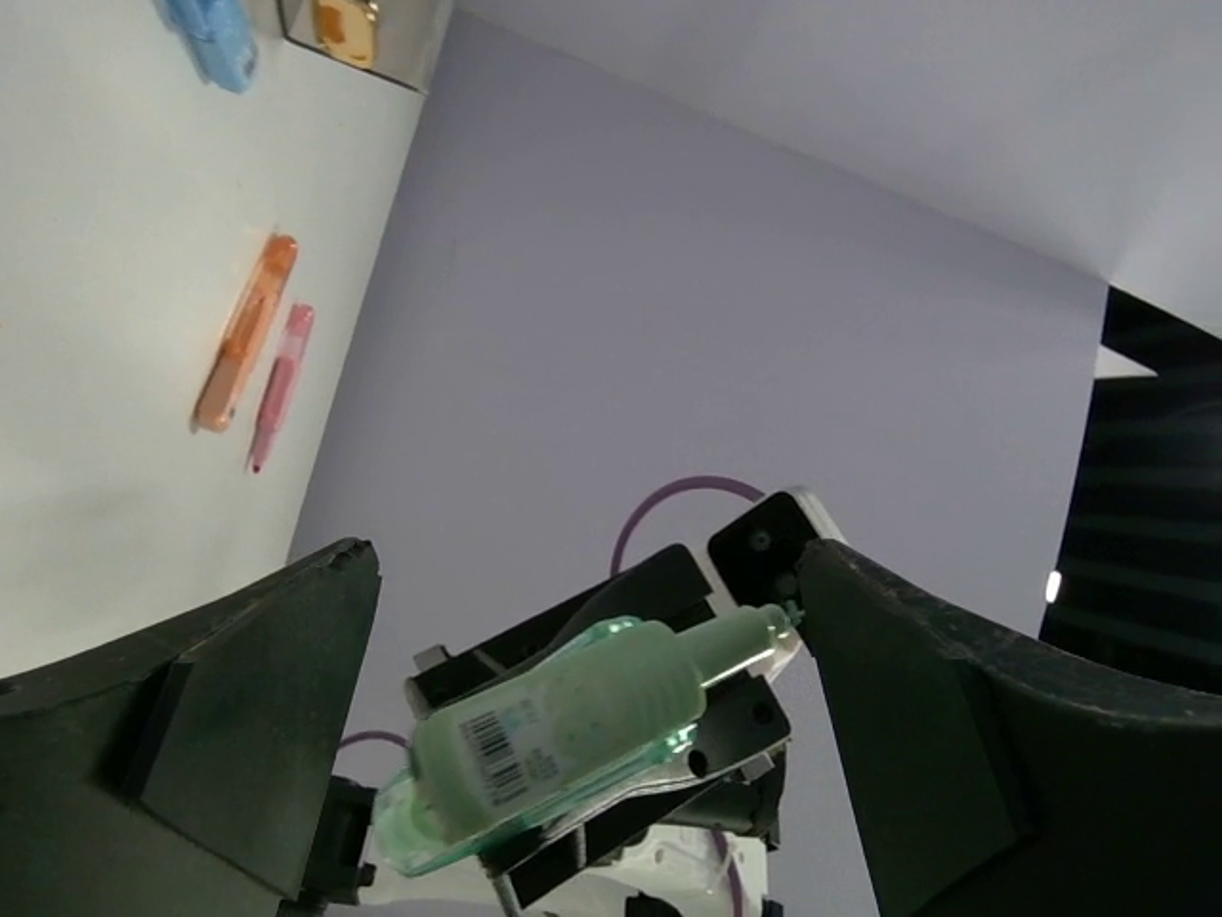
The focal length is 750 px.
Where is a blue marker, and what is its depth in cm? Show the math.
Location: (218, 29)
Opposite edges: (194, 49), (250, 31)
Size in pixels = sqrt((250 - 194)^2 + (49 - 31)^2) = 59 px
Real size ≈ 2.0 cm
Depth = focal length * real size / size in pixels = 750 * 2.0 / 59 = 25.4 cm
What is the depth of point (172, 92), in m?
0.25
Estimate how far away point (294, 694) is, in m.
0.11
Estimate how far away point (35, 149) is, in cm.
19.3
